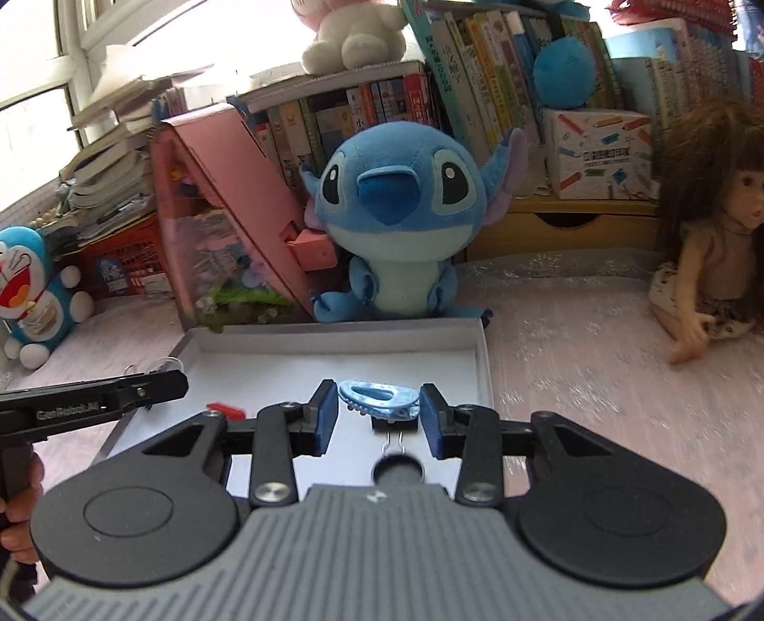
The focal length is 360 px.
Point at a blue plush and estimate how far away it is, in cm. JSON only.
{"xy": [401, 195], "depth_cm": 25.0}
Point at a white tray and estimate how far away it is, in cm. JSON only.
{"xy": [250, 367], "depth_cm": 33.0}
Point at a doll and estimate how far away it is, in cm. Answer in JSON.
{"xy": [683, 294], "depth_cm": 23.4}
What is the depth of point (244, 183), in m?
0.310
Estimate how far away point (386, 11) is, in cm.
32.0
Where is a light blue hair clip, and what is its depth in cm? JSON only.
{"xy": [356, 391], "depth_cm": 15.2}
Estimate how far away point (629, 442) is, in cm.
18.9
